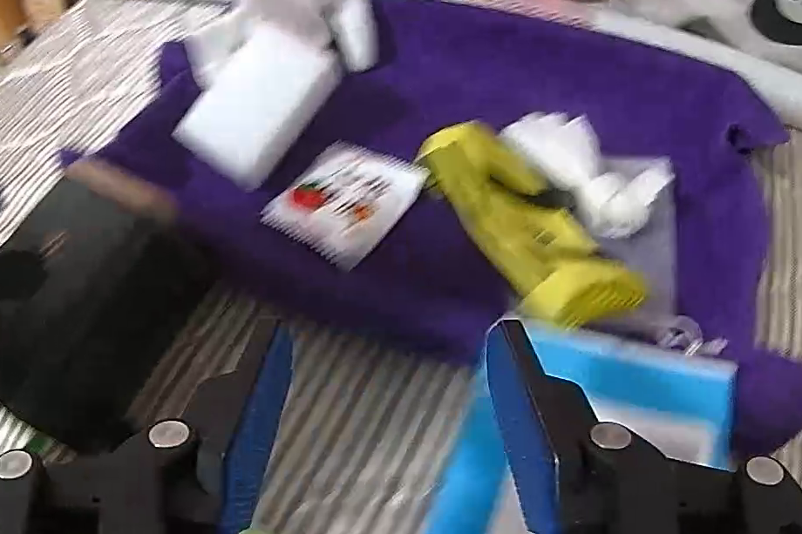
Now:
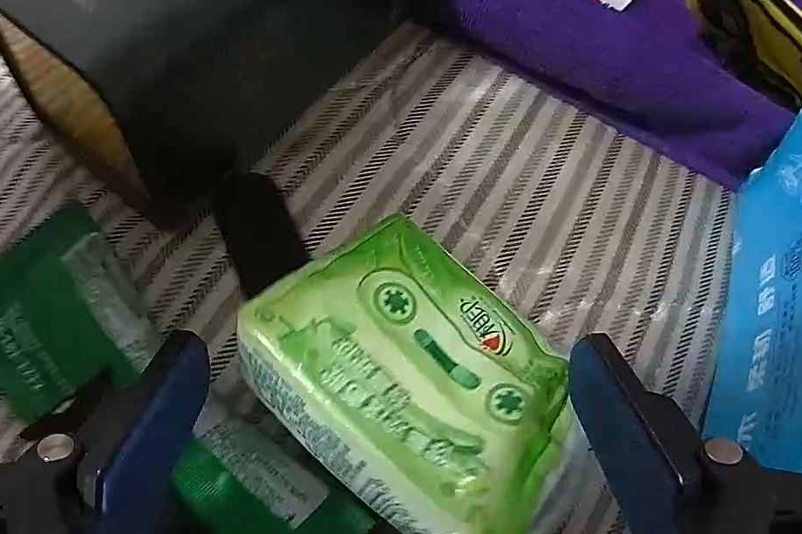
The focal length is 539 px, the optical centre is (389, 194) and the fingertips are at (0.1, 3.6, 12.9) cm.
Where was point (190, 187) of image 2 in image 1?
[84, 436]
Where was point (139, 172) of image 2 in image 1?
[49, 434]
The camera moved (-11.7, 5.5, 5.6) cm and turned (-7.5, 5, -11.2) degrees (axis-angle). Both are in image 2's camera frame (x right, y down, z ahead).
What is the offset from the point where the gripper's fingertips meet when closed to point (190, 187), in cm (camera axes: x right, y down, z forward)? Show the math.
In image 1: (84, 436)
Lens distortion: too large to triangulate
Depth ~ 13.6 cm
Right of the camera ~ -5.3 cm
Down from the camera ~ -0.2 cm
Offset = (right, down, depth) - fingertips = (-5.3, -0.2, 13.6) - (0.1, 3.6, 12.9) = (-5.4, -3.8, 0.7) cm
Between the fingers? no
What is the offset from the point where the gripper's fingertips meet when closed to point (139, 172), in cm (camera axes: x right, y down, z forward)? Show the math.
In image 1: (49, 434)
Lens distortion: too large to triangulate
Depth ~ 11.5 cm
Right of the camera ~ -5.8 cm
Down from the camera ~ -0.5 cm
Offset = (right, down, depth) - fingertips = (-5.8, -0.5, 11.5) - (0.1, 3.6, 12.9) = (-5.9, -4.1, -1.4) cm
Between the fingers? no
